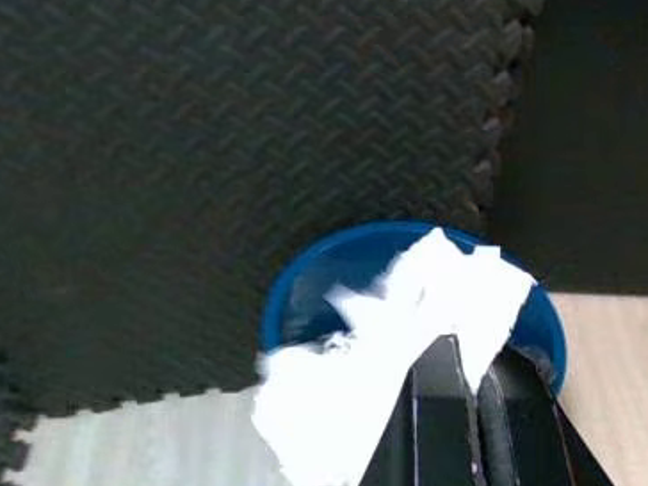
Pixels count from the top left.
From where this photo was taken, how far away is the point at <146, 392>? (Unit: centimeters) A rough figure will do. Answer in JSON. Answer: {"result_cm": 93}
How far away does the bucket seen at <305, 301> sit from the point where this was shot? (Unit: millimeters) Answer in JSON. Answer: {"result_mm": 713}
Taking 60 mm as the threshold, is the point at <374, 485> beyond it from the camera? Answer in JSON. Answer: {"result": true}
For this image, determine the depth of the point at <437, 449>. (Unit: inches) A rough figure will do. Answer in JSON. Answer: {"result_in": 3}
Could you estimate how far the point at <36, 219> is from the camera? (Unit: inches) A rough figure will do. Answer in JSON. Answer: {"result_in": 29}
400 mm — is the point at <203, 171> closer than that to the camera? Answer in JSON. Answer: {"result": false}
